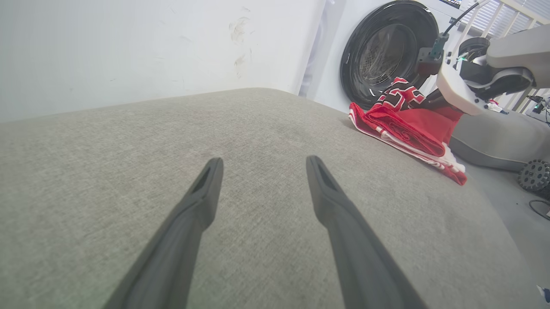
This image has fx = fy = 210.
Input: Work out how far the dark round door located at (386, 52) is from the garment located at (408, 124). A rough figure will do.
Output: about 827 millimetres
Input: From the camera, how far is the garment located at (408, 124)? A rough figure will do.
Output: about 327 millimetres
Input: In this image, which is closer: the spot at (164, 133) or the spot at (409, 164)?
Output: the spot at (164, 133)
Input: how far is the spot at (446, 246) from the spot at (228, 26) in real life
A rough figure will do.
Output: about 669 millimetres
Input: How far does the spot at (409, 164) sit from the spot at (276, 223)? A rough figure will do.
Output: about 240 millimetres
